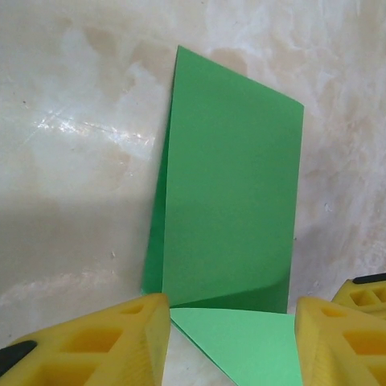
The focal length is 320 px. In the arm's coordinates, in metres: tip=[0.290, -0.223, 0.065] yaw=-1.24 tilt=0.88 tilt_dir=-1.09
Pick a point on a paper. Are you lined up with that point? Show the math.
Paper: at (227, 209)
Where the gripper would land if lowered straight down: (132, 253)
Offset right in the picture ≈ 0.049 m
Offset up in the picture ≈ 0.007 m
Picture right, in the arm's axes = (cos(yaw), sin(yaw)) = (cos(-1.24), sin(-1.24)) = (0.325, -0.946)
Picture up, in the arm's axes = (-sin(yaw), cos(yaw)) = (0.946, 0.325)
Move = offset right * picture right + offset up * picture up = 0.049 * (0.325, -0.946) + 0.007 * (0.946, 0.325) = (0.023, -0.044) m
Goal = tip + move = (0.290, -0.223) + (0.023, -0.044) = (0.313, -0.267) m
Distance to move = sqrt(0.023^2 + (-0.044)^2) = 0.050 m
Lined up (within 0.02 m)? 0.050 >= 0.02, so no
